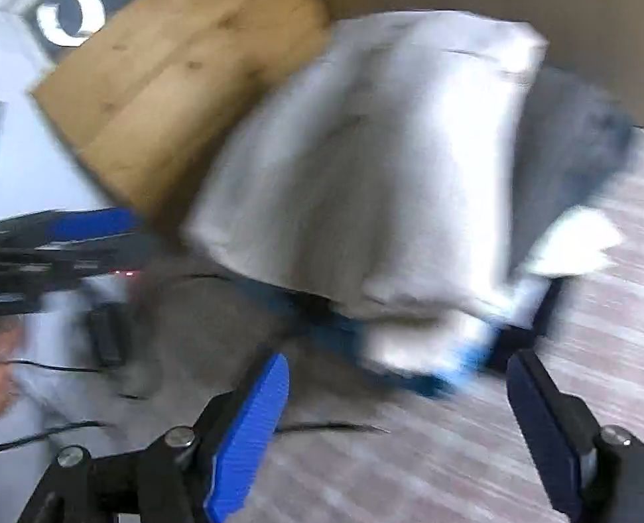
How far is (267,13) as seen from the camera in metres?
0.489

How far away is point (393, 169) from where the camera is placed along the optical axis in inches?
8.45

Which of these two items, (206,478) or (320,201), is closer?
(206,478)

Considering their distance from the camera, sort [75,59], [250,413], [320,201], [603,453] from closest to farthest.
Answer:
[603,453] → [250,413] → [320,201] → [75,59]

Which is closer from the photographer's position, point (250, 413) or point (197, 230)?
point (250, 413)

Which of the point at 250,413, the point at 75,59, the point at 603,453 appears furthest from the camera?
the point at 75,59

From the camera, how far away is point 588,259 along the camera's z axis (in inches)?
10.64

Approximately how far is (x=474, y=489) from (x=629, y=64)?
41.8cm

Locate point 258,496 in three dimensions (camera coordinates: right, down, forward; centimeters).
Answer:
(-5.5, 17.7, 27.1)

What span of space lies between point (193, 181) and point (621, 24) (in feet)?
1.697

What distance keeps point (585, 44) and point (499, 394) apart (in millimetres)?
357

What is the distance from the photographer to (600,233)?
0.902 feet

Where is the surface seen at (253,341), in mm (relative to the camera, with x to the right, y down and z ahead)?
(-63, 71, 359)

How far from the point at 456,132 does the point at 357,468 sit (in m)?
0.228

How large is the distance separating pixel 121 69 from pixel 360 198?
35.8cm

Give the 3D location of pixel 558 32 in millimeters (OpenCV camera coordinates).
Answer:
(238, -243, 323)

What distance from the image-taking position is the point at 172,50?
1.404ft

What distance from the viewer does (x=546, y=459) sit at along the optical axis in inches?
2.84

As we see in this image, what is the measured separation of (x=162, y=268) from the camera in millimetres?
477

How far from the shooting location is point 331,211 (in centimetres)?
24.9

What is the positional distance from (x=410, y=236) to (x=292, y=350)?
18.0 cm

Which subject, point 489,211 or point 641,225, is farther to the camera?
point 641,225

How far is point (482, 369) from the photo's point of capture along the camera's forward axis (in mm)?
262
